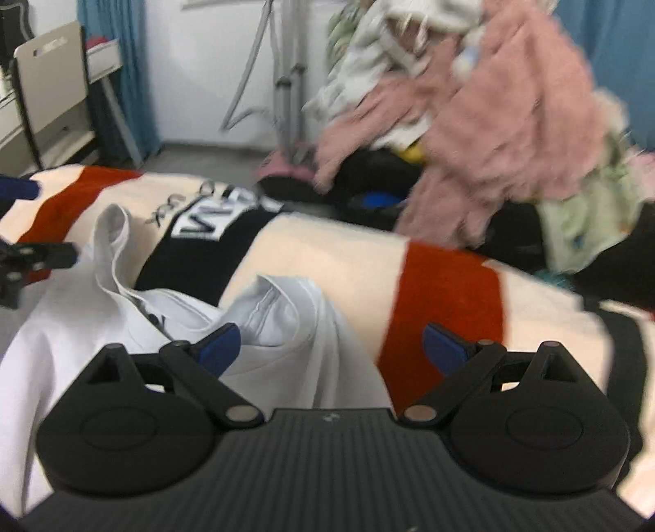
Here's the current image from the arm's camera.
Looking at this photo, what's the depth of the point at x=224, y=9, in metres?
I'd estimate 0.944 m.
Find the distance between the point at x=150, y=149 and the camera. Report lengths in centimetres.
Roughly 143.1 cm.
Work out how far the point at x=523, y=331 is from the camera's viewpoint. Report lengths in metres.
Somewhere near 0.203 m.
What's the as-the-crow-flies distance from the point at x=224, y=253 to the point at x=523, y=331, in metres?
I'd say 0.247 m.
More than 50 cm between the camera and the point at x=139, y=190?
no
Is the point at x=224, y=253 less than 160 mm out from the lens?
no
